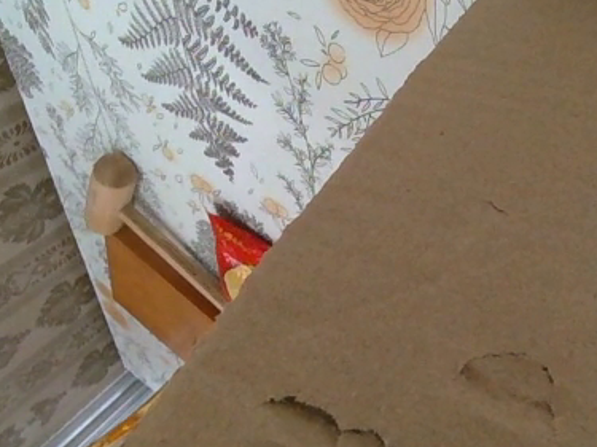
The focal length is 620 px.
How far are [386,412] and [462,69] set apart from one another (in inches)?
3.15

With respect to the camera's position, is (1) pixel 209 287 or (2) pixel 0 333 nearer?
(1) pixel 209 287

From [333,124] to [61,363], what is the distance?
56.5 cm

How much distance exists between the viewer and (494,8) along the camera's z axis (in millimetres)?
147

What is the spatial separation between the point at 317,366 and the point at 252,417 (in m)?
0.010

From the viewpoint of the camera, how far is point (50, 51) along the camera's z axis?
39.7cm

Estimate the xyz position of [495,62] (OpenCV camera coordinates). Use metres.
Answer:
(0.042, -0.034, 0.128)

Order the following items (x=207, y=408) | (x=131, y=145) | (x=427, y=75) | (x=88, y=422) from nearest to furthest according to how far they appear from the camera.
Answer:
1. (x=207, y=408)
2. (x=427, y=75)
3. (x=131, y=145)
4. (x=88, y=422)

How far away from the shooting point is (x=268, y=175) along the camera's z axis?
0.321m

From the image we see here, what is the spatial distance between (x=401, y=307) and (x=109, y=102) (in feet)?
1.103

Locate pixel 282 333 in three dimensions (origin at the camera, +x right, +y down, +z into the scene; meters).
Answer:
(-0.002, 0.015, 0.084)

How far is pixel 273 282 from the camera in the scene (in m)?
0.091

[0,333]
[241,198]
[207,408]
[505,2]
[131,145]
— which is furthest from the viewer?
[0,333]

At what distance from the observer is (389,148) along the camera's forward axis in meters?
0.110

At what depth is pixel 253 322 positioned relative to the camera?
0.283ft

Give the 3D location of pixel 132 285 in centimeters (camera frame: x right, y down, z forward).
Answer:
(-12.8, 4.9, 50.7)

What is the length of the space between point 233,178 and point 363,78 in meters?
0.127

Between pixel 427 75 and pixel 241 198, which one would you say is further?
pixel 241 198

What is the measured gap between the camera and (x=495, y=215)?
96mm

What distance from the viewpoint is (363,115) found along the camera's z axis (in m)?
0.249

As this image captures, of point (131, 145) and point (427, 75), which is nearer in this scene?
point (427, 75)

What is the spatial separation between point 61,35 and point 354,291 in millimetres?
340

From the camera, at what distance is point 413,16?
206 millimetres
